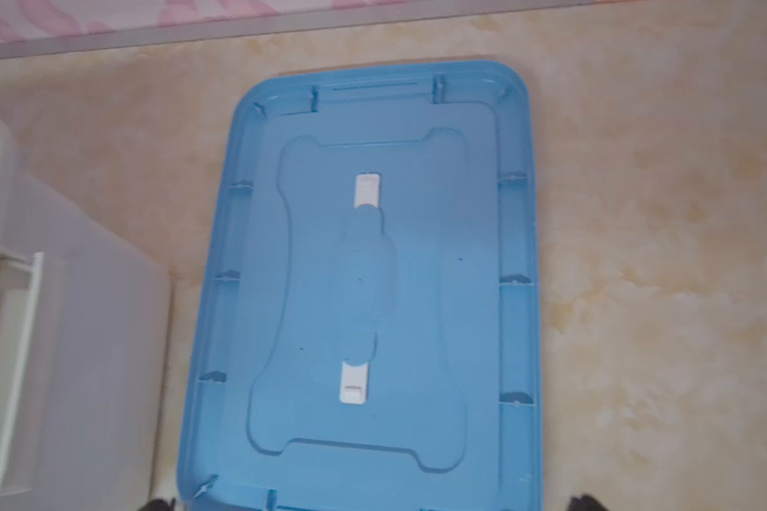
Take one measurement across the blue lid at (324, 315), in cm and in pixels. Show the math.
Physical span ≈ 25.1 cm
Edge pixels: (199, 315), (537, 315)
Span in the image = 537 - 199 = 338 px
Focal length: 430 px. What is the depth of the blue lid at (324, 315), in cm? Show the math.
Depth = focal length · physical span / span in the image = 430 · 25.1 / 338 = 31.9 cm
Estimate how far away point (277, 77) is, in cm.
37.0
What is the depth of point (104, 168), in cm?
40.6
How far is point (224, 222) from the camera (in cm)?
35.7
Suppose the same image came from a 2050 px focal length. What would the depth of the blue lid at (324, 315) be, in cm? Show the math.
Depth = focal length · physical span / span in the image = 2050 · 25.1 / 338 = 152.2 cm
